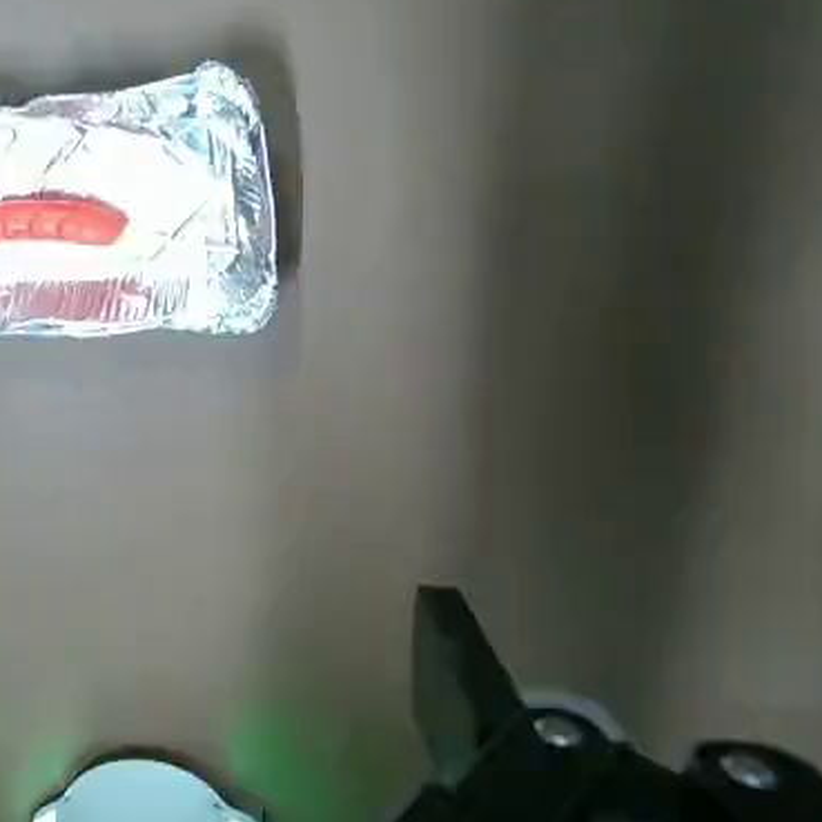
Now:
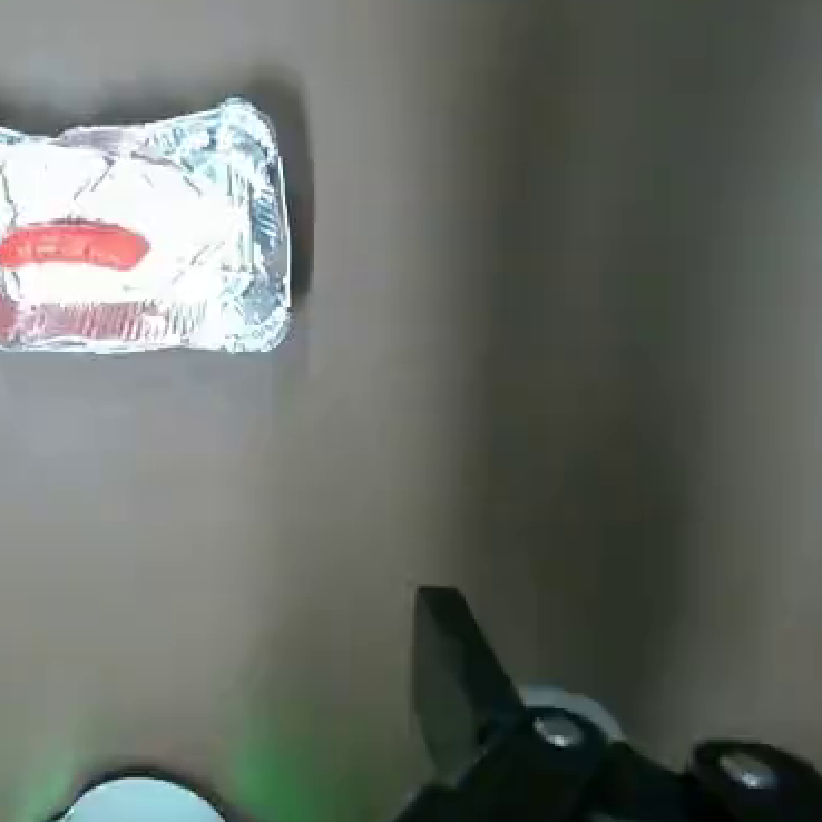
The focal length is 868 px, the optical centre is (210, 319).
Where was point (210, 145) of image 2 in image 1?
[188, 112]
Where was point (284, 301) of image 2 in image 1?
[270, 278]
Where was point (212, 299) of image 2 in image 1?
[195, 276]
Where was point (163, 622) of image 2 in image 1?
[155, 606]
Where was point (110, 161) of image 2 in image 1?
[82, 131]
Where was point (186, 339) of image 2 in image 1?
[168, 320]
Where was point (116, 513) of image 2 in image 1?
[103, 498]
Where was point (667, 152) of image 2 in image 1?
[682, 109]
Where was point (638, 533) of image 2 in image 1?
[647, 511]
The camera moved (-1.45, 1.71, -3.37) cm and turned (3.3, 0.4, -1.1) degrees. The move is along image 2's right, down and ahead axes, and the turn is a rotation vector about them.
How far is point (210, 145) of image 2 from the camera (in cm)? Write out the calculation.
Same point in image 1: (188, 112)
Lens distortion: small
Corrected for the turn = (188, 112) rotated by (-3.3, -0.4, 1.1) degrees = (186, 164)
Parallax in x = 186 − 210 = -24 px
Pixels from centre = 186 − 210 = -24 px
Depth = (focal length × move right − pixels from centre × move ahead) ÷ parallax = (868 × (-1.45) − (-24) × (-3.37)) ÷ (-24) = (-1258.6 − 80.88) ÷ (-24) = -1339.48 ÷ (-24) = 55.8 cm
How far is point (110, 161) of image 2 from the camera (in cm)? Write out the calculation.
Same point in image 1: (82, 131)
Lens distortion: small
Corrected for the turn = (82, 131) rotated by (-3.3, -0.4, 1.1) degrees = (80, 180)
Parallax in x = 80 − 110 = -30 px
Pixels from centre = 80 − 210 = -130 px
Depth = (focal length × move right − pixels from centre × move ahead) ÷ parallax = (868 × (-1.45) − (-130) × (-3.37)) ÷ (-30) = (-1258.6 − 438.1) ÷ (-30) = -1696.7 ÷ (-30) = 56.6 cm
